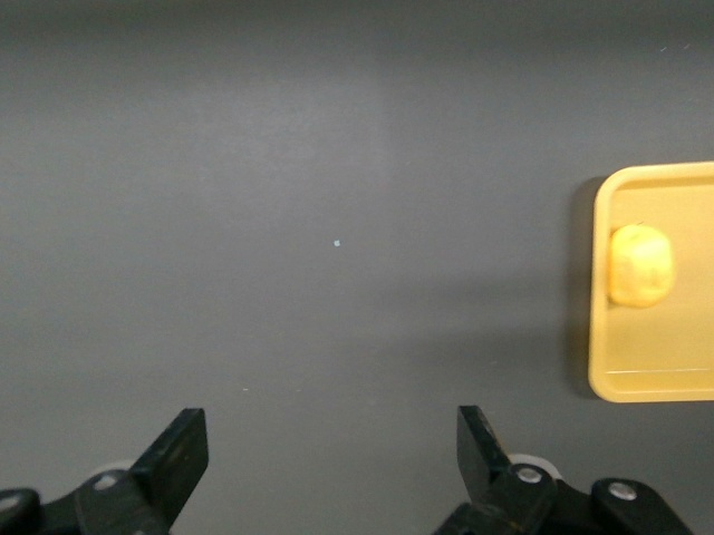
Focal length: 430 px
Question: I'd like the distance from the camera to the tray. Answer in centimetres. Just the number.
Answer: 50

